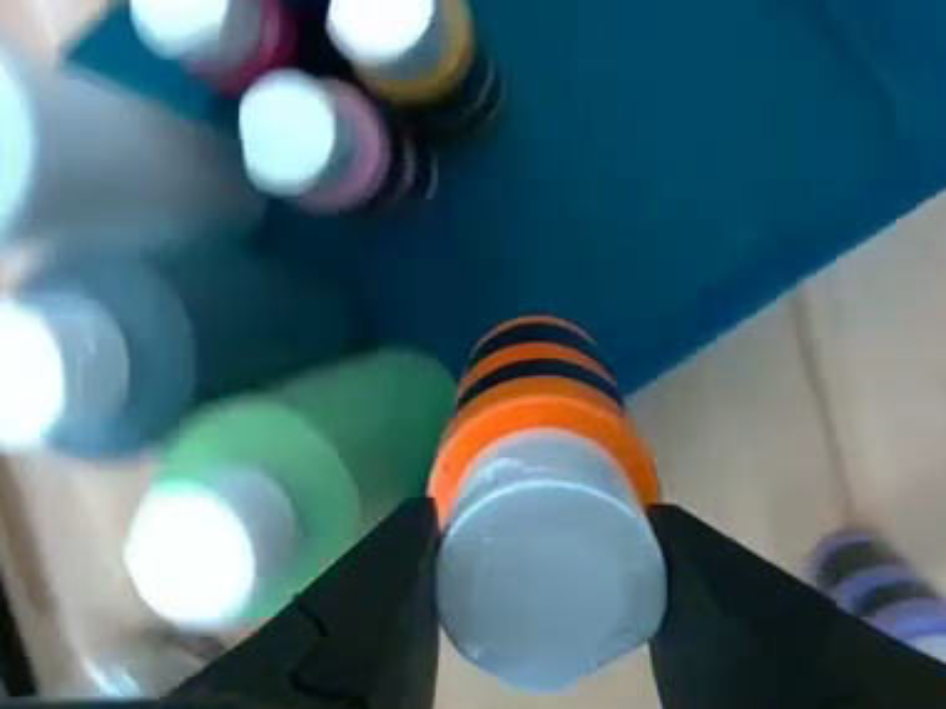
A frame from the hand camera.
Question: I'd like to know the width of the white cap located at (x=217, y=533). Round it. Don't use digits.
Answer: Three centimetres

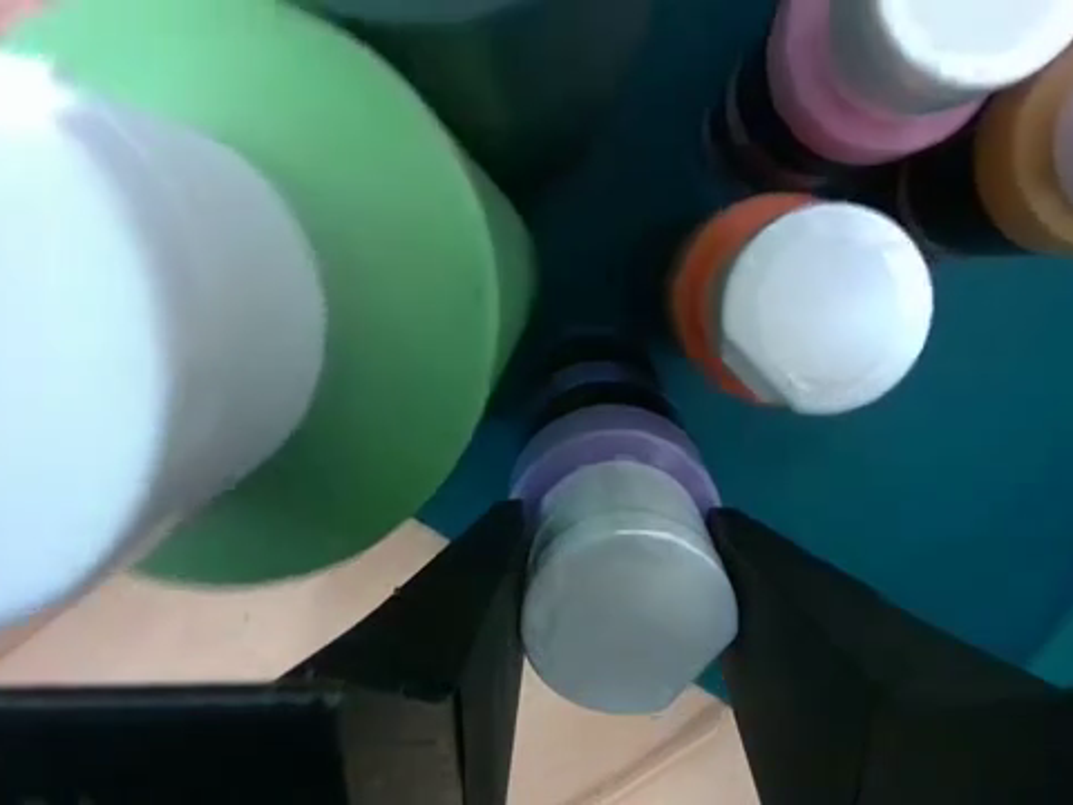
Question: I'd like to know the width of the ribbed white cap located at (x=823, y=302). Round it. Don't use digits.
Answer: Three centimetres

